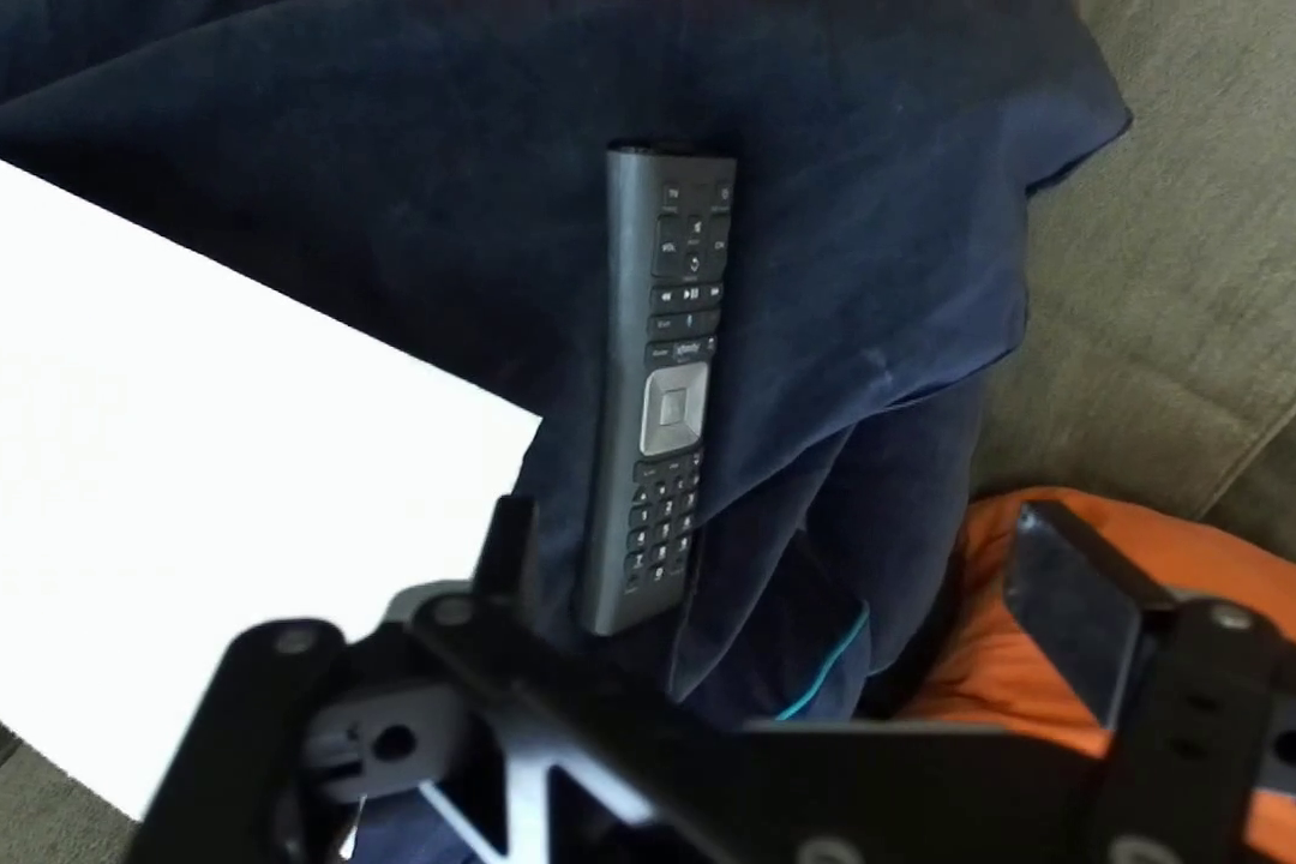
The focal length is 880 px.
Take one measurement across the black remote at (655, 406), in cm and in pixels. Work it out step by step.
Actual span ≈ 18.0 cm
Edges: (642, 620), (672, 151)
Apparent span = √((672 - 642)² + (620 - 151)²) = 470 px
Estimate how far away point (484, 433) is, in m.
0.29
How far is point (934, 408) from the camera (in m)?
0.46
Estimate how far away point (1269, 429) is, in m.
0.57
